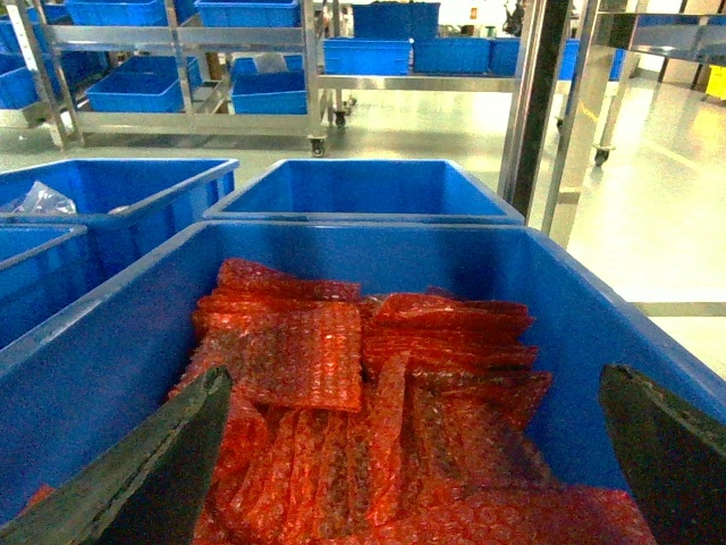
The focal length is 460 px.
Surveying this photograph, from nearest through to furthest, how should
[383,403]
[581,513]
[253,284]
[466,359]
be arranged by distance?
[581,513]
[383,403]
[466,359]
[253,284]

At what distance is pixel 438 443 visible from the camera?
30.7 cm

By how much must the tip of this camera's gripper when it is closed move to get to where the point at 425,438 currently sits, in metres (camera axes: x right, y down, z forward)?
(0.028, 0.082, 0.205)

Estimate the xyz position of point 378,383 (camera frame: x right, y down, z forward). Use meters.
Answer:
(0.005, 0.075, 0.340)

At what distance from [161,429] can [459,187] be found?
73.6 cm

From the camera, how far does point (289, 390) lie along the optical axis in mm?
321

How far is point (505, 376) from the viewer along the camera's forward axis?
0.37 metres

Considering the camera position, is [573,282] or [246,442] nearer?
[246,442]

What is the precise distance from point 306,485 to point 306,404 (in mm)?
63

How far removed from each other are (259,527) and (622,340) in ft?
0.75

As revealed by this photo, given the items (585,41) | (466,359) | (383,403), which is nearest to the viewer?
(383,403)

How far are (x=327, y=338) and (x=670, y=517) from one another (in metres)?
0.30

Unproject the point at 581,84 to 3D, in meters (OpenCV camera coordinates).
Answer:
(0.300, -0.284, 0.649)

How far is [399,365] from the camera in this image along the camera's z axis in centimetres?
35.2

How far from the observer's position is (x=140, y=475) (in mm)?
68

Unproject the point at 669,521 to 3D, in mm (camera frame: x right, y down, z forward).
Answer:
(53, 43, 81)

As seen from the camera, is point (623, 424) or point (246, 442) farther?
point (246, 442)

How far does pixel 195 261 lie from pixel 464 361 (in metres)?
0.26

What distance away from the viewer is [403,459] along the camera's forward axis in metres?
0.29

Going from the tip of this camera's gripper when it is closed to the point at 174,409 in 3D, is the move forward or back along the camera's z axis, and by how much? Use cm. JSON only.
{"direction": "back", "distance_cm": 1.9}

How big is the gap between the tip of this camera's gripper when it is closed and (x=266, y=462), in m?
0.19

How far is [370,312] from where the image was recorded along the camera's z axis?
16.41 inches

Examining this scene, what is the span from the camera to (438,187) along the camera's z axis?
0.92 m

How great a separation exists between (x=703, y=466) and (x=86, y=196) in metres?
1.07

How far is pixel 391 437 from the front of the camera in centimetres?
28.3

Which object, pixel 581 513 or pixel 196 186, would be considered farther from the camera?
pixel 196 186

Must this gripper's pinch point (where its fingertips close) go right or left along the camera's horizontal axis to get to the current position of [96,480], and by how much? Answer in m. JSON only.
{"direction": "left", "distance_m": 0.049}
